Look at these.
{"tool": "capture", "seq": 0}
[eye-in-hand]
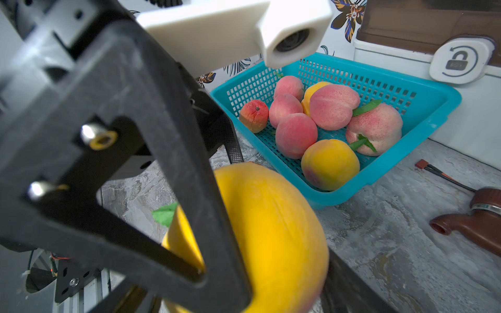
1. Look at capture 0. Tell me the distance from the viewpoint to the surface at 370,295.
2.4 inches.
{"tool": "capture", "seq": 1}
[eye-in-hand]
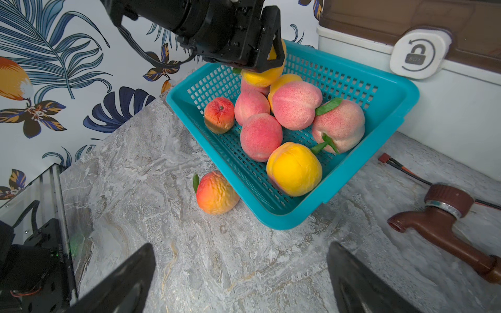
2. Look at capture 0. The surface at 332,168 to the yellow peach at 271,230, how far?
8.5 inches.
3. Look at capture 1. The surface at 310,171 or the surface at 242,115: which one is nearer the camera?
The surface at 310,171.
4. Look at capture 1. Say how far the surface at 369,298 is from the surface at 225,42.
9.7 inches.
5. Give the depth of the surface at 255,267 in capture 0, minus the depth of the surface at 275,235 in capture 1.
-8.2 inches.
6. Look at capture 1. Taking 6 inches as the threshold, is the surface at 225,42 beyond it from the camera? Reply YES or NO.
YES.
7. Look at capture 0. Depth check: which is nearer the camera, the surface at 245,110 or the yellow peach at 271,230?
The yellow peach at 271,230.
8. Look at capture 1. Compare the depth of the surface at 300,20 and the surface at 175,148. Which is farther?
The surface at 300,20.
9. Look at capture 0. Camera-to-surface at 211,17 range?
2.7 inches.
